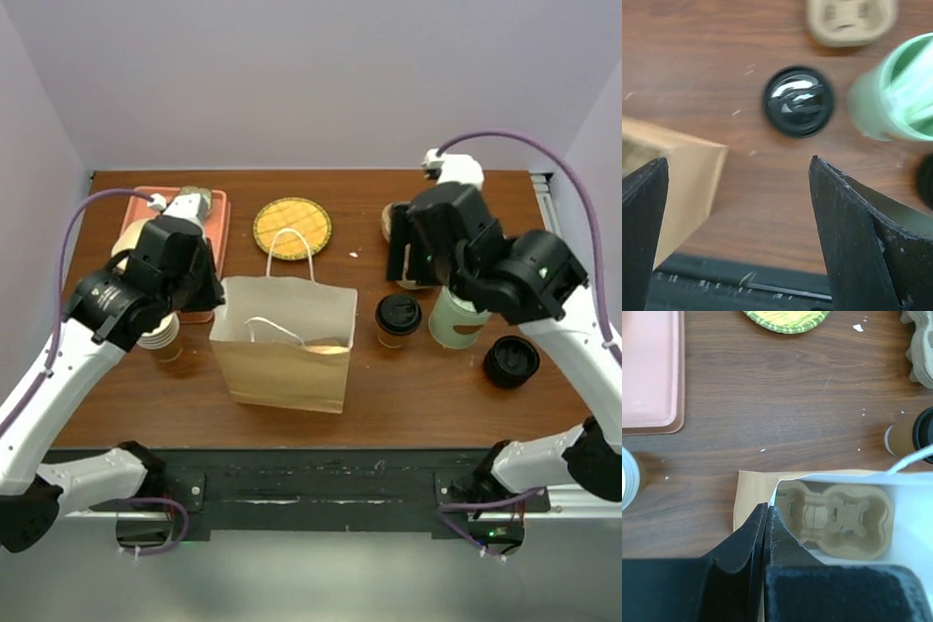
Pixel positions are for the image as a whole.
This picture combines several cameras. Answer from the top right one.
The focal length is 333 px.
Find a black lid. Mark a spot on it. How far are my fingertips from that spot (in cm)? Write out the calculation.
Where the fingertips would meet: at (737, 165), depth ≈ 14.9 cm
Black lid: at (798, 100), depth ≈ 39.0 cm
Ahead = object depth - fingertip depth = 39.0 - 14.9 = 24.1 cm
Right of the fingertips ≈ 6.9 cm
Down from the fingertips ≈ -4.6 cm
Distance = √(ahead² + right² + down²) = √(24.1² + 6.9² + (-4.6)²) = 25.5 cm
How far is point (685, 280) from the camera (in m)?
0.494
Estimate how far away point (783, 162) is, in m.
0.489
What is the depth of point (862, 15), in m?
0.462
